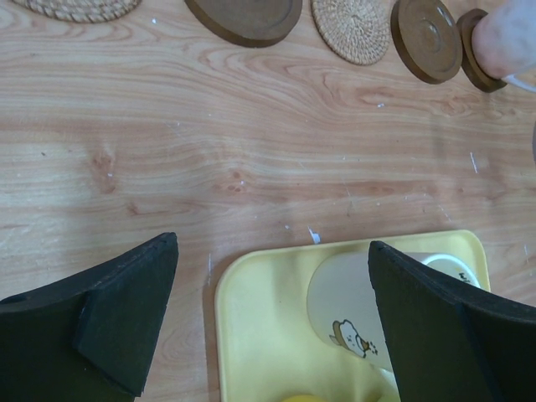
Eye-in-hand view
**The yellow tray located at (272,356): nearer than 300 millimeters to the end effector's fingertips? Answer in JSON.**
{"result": true}

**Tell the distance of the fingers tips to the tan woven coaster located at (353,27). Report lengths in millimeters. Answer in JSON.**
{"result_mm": 271}

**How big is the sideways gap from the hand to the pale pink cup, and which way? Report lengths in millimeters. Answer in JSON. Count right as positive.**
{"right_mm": 262}

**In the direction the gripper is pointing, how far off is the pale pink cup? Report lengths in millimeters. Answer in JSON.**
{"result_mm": 314}

